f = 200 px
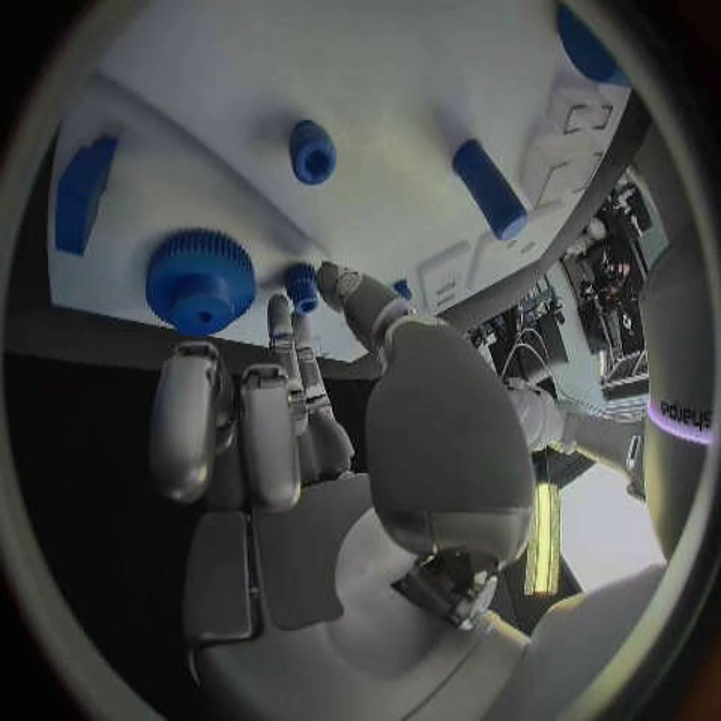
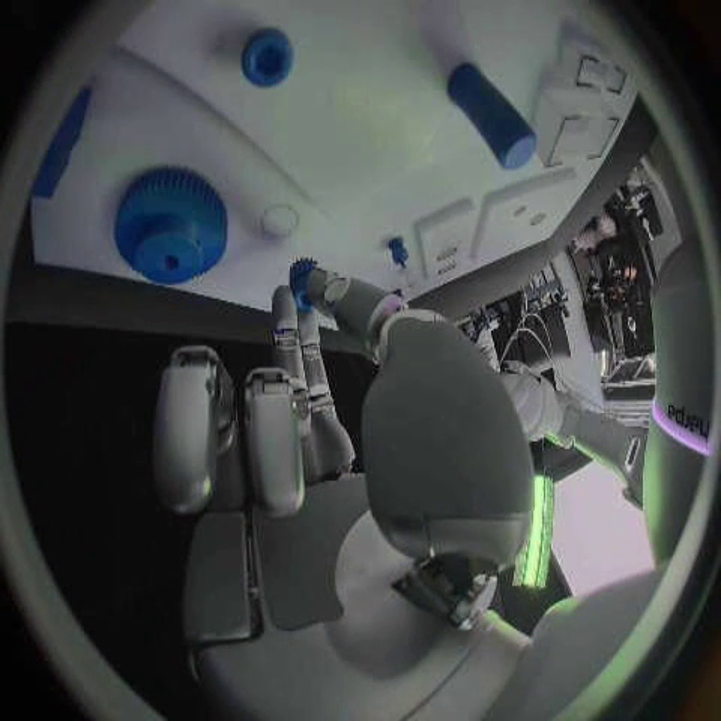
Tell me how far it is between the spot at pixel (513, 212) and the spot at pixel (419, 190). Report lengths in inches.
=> 4.5 inches
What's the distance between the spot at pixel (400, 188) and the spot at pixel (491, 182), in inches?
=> 3.2 inches
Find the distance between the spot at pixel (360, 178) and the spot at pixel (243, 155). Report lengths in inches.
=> 2.4 inches
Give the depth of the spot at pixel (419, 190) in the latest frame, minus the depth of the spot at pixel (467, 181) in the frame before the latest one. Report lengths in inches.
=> 1.8 inches
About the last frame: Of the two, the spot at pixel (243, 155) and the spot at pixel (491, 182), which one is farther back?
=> The spot at pixel (491, 182)
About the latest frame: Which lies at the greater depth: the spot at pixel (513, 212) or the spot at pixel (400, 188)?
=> The spot at pixel (513, 212)
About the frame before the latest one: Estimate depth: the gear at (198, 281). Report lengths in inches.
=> 3.0 inches
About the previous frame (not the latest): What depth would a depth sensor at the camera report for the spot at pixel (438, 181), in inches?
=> 3.2 inches
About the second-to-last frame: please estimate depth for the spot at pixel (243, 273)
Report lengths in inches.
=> 3.6 inches
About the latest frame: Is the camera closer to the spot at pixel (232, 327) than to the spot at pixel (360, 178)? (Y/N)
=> N
